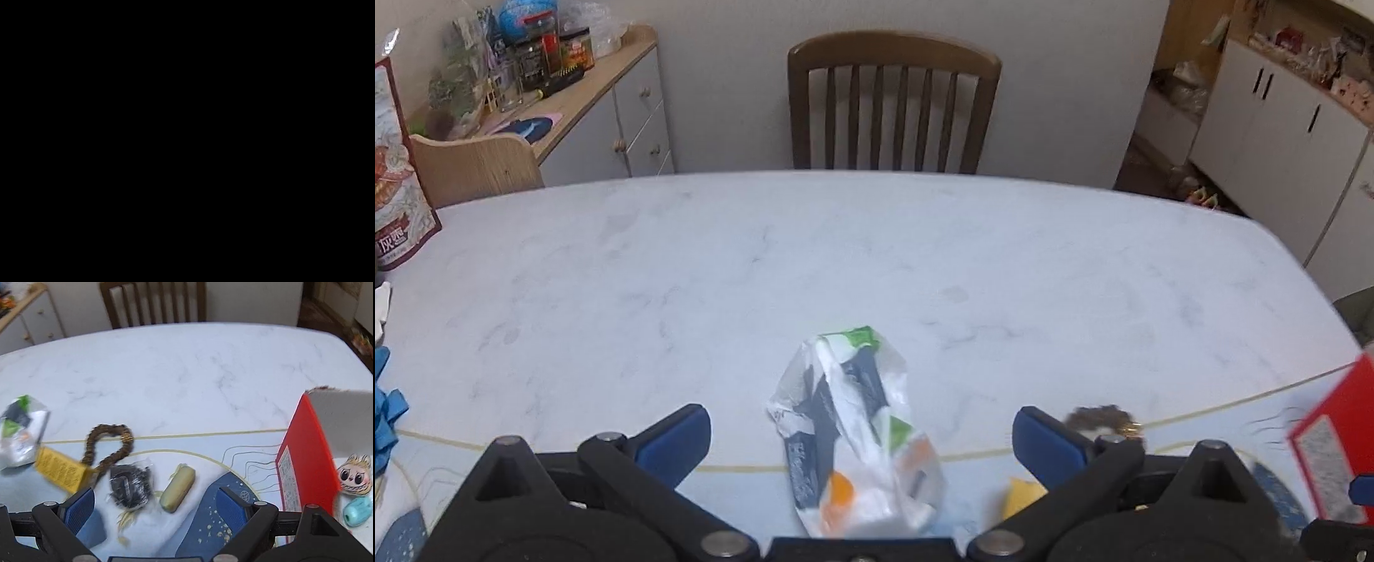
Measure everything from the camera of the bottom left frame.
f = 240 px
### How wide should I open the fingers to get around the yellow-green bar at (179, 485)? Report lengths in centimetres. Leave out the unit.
2

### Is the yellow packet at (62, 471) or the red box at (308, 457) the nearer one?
red box

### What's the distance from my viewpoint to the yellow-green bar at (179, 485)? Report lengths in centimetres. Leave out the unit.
24

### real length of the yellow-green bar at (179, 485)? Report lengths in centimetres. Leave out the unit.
5

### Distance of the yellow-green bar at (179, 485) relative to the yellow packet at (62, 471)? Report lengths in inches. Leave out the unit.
5

